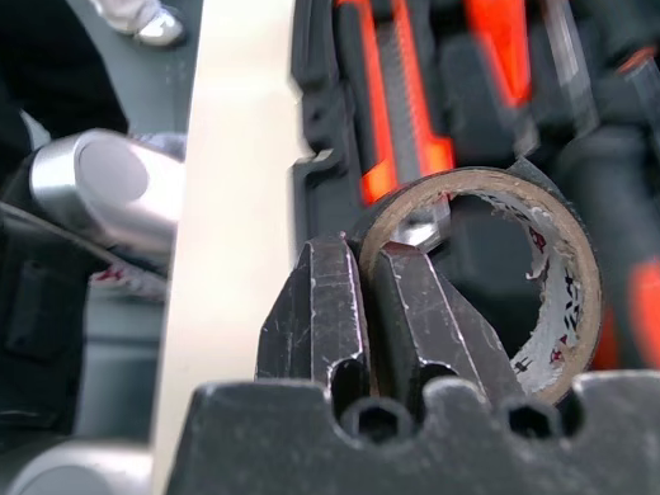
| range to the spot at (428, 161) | 0.168 m |
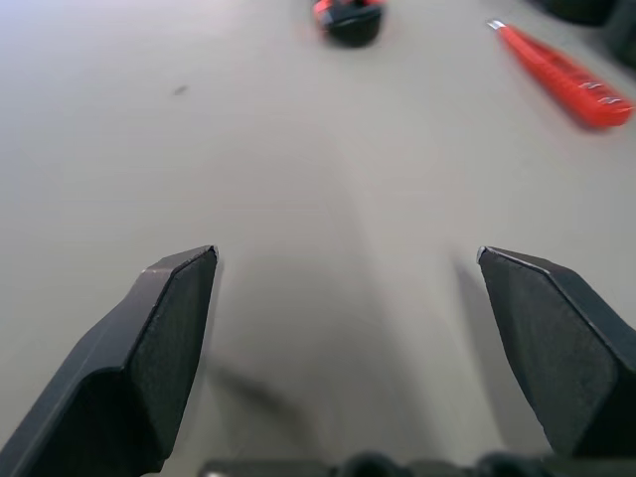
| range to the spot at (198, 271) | 0.087 m |
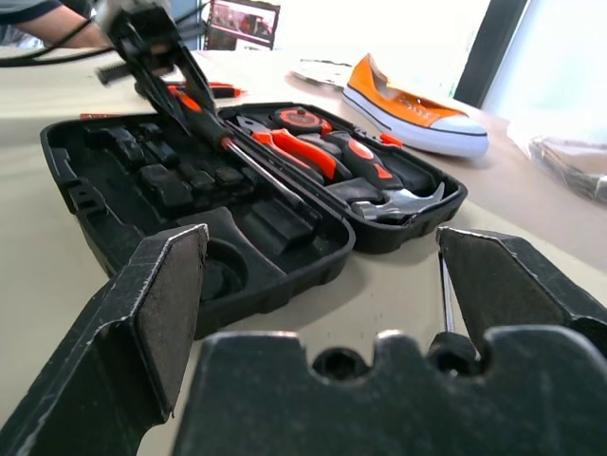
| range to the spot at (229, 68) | 0.640 m |
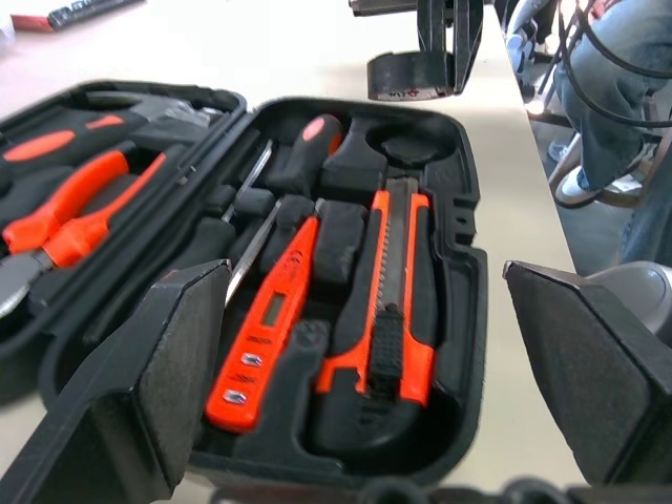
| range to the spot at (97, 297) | 0.156 m |
